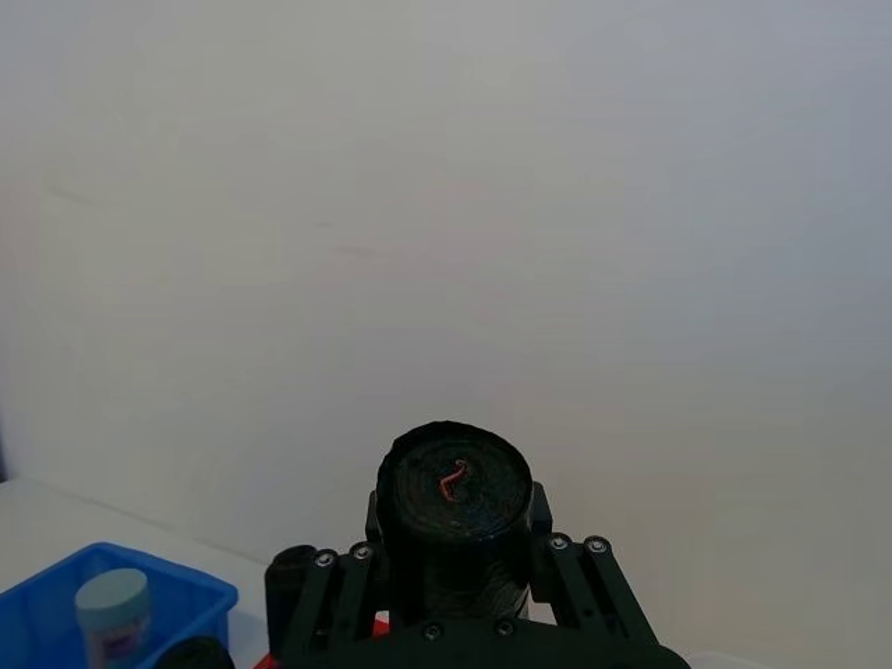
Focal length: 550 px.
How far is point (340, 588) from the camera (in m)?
0.135
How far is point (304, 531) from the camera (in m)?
0.573
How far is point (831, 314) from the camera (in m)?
0.350
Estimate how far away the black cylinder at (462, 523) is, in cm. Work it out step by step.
True span ≈ 3.7 cm
Edge pixels: (379, 523), (528, 523)
Apparent span = 528 − 379 = 149 px
Distance = focal length × true span / apparent span = 550 × 3.7 / 149 = 13.7 cm
